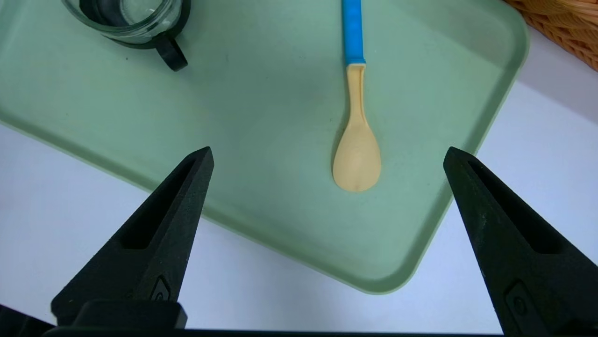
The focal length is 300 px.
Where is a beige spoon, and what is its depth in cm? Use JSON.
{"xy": [358, 164], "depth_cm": 24.9}
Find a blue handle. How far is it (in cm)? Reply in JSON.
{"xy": [352, 39], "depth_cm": 24.1}
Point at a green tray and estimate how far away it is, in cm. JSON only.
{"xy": [94, 96], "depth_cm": 24.1}
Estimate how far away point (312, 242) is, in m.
0.262
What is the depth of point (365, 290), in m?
0.265
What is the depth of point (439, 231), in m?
0.271
